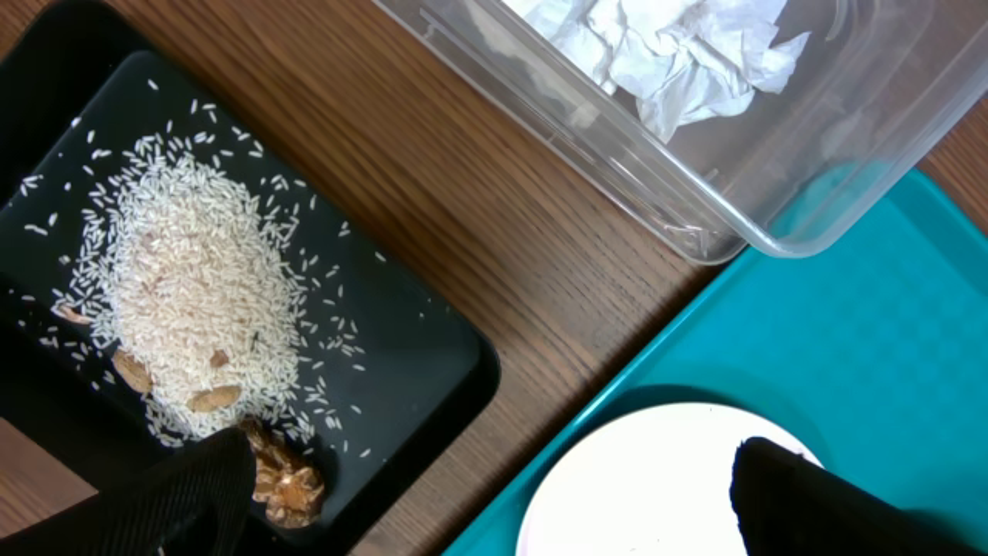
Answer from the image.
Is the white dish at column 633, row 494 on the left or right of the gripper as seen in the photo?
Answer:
right
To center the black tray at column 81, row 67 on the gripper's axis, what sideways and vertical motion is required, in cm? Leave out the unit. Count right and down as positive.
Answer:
-21.0, -5.8
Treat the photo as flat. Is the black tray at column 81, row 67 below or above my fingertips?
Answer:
above
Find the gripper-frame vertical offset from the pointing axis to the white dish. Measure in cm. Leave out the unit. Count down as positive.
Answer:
16.9
